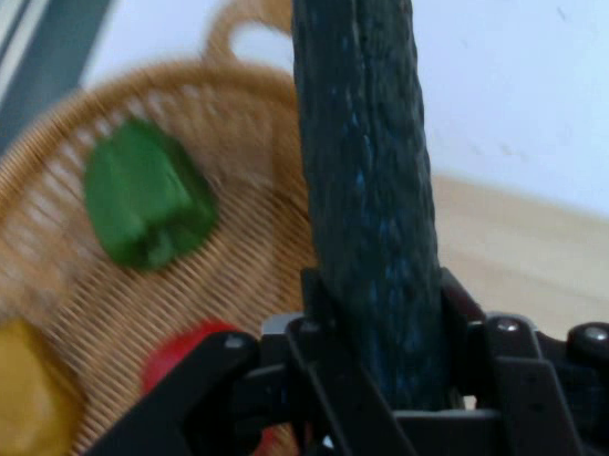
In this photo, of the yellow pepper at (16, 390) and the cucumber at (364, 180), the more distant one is the yellow pepper.
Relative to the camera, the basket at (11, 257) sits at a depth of 43 centimetres.
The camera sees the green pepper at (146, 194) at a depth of 38 centimetres.
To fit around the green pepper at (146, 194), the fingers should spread 7 centimetres.
